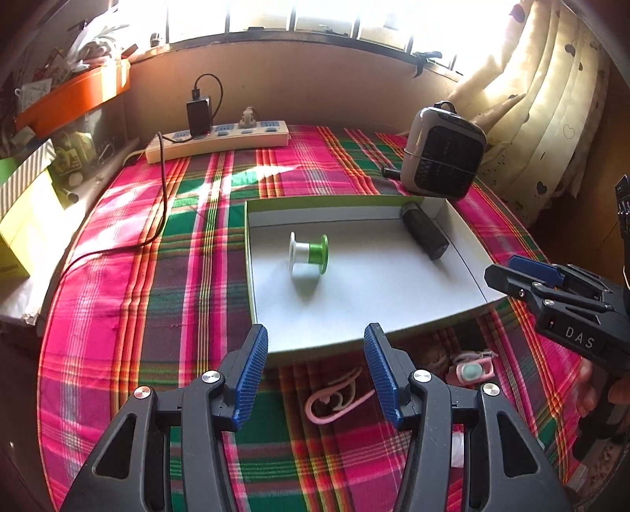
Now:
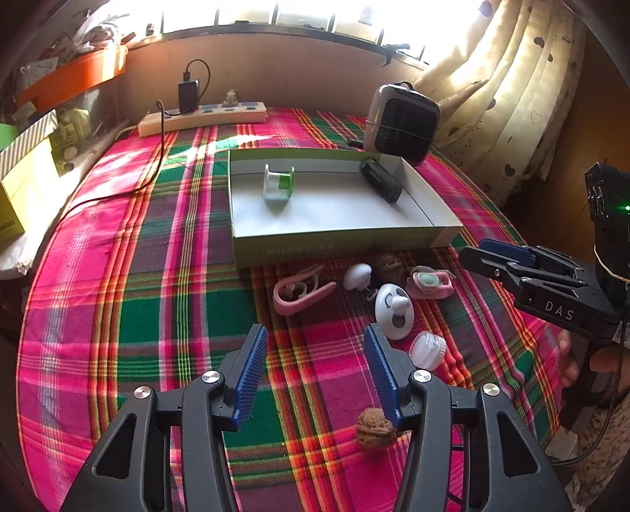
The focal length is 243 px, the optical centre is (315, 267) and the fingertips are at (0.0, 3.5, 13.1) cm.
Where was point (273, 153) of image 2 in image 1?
[299, 201]
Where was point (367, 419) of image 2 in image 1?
out of view
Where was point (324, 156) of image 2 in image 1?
[359, 203]
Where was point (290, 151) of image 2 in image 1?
[319, 199]
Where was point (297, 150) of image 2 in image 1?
[328, 196]
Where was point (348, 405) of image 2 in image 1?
[376, 503]
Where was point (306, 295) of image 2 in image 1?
[342, 408]
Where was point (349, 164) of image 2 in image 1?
[388, 210]
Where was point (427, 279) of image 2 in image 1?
[470, 372]
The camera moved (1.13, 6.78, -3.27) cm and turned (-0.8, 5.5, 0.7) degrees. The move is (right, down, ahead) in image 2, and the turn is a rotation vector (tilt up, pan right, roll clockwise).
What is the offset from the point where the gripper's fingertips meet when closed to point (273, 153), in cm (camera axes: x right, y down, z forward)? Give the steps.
Match in image 1: (299, 201)
Lens distortion: too large to triangulate
Depth by eye ≈ 25.9 cm
Right of the camera ≈ -4.9 cm
Down from the camera ≈ -13.4 cm
From the fingertips = (right, down, depth) − fingertips = (-4.9, -13.4, 25.9) − (0.0, 3.5, 13.1) = (-4.9, -16.9, 12.8) cm
If I closed now, would that point be between the fingertips? no
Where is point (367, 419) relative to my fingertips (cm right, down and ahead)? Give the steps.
Match in image 1: out of view, so can't triangulate
Depth by eye ≈ 11.6 cm
Right of the camera ≈ 3.0 cm
Down from the camera ≈ 8.6 cm
From the fingertips = (right, down, depth) − fingertips = (3.0, 8.6, 11.6) − (0.0, 3.5, 13.1) = (3.0, 5.1, -1.5) cm
If I closed now, would that point be between the fingertips? no
